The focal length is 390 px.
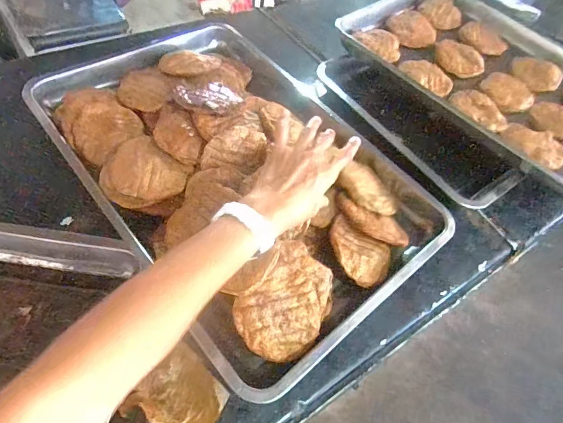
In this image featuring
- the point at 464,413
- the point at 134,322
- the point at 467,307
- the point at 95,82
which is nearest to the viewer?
the point at 134,322

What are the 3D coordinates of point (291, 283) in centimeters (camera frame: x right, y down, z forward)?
(1.2, 8.5, 46.3)

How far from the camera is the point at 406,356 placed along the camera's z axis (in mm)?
1382

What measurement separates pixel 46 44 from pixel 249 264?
1.531 m

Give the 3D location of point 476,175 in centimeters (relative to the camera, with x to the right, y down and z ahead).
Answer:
(33.2, -6.1, 66.5)

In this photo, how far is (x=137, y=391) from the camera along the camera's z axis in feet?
1.399

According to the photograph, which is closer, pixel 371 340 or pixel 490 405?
pixel 371 340

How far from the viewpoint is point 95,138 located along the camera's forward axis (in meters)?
0.581

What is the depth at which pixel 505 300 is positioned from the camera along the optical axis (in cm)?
149.4

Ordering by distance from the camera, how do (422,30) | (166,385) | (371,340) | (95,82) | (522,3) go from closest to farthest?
(166,385) < (371,340) < (95,82) < (422,30) < (522,3)

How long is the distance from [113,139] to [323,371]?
0.441m

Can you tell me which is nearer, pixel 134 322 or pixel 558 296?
pixel 134 322

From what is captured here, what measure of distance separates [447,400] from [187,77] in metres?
1.322

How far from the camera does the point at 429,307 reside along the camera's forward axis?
54.8 centimetres

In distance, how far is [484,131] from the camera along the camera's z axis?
2.143 feet

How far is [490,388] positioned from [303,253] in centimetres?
126.9

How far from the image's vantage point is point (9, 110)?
643mm

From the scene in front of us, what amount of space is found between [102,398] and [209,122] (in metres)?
0.409

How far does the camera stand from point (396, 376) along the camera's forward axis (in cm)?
134.2

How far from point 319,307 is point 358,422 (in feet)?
3.228

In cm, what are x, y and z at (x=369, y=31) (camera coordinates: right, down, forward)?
(17.5, -35.9, 78.2)

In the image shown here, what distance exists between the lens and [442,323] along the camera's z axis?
4.779 ft

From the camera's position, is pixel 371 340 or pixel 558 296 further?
pixel 558 296
